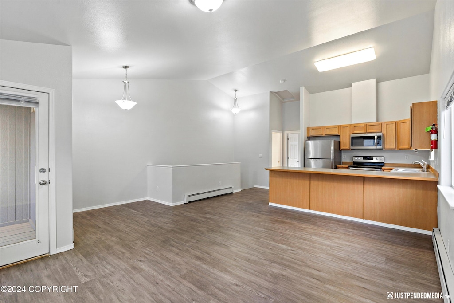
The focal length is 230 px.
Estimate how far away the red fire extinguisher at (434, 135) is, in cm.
312.3
